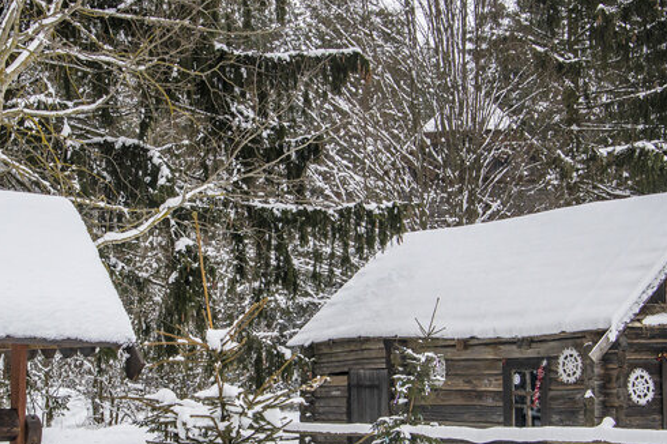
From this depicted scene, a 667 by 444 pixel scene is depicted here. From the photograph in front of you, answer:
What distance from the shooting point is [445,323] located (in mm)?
18873

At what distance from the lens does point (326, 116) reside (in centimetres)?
2737

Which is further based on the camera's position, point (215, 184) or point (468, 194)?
point (468, 194)

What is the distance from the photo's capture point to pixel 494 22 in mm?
27594

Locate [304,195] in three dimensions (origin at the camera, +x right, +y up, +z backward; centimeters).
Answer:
(-52, 45, -1815)

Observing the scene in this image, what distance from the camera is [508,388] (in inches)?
723

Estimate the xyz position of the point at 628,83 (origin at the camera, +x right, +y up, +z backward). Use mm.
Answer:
(7498, 3502, -27581)

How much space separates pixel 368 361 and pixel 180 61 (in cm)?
749

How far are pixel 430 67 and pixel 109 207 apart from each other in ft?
46.3

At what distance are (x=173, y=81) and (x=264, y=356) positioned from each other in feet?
18.7

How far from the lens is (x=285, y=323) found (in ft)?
102

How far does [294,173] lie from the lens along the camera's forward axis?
17.5 metres

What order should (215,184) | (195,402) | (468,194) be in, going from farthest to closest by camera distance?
(468,194), (215,184), (195,402)

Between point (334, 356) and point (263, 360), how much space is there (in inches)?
107

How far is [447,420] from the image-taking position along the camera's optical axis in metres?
19.3

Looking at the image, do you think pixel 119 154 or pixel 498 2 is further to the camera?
pixel 498 2

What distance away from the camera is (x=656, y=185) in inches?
979

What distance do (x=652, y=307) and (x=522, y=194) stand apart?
12.8 meters

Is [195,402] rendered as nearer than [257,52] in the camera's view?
Yes

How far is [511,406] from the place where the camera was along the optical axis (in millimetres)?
18333

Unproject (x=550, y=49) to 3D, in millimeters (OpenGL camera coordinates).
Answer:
(5342, 4237, -26638)

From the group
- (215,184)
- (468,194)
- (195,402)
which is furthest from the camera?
(468,194)

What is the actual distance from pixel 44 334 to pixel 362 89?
20937 mm
